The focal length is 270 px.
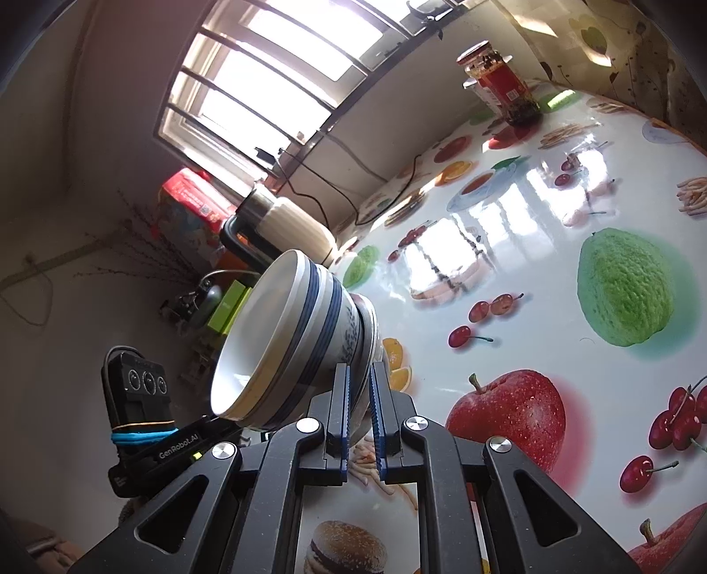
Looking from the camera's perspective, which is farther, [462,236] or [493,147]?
[493,147]

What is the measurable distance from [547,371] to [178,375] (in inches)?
51.27

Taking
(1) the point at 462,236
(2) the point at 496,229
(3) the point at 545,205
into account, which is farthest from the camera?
(1) the point at 462,236

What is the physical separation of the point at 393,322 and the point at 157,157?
1011mm

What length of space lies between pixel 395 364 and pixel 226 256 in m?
0.661

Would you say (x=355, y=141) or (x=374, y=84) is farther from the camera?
(x=355, y=141)

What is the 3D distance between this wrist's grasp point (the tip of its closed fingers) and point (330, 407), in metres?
0.041

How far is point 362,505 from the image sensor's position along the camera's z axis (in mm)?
167

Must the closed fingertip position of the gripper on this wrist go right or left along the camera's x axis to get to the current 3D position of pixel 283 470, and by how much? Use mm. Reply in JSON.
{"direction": "left", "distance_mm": 19}

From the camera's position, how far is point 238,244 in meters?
0.483

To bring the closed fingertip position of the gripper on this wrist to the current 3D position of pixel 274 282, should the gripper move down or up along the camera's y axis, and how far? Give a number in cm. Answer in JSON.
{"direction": "up", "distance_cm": 4.9}

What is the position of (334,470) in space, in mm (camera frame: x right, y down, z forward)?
(-5, 47, 64)

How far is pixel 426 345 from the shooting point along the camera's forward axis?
22.5 cm

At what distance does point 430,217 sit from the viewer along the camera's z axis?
0.352 m

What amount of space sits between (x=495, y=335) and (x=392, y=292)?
15.9 centimetres

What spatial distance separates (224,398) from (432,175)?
46.3 centimetres

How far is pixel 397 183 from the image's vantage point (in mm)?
563

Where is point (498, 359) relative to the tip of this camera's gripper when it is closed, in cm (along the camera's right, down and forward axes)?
(9.7, 0.4, 3.2)

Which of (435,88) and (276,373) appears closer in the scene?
(276,373)

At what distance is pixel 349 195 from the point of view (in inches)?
28.22

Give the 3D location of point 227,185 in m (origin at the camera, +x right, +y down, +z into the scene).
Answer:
(-0.422, -0.385, 0.787)

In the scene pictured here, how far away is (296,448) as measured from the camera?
0.222 ft

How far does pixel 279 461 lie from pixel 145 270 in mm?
1280

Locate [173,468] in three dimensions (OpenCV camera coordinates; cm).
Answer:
(-11.9, 11.2, 12.5)

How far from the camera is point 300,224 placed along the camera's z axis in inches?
21.94

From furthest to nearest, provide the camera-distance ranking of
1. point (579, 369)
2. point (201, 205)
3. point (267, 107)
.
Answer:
point (201, 205) → point (267, 107) → point (579, 369)

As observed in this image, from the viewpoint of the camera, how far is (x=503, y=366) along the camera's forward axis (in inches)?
6.13
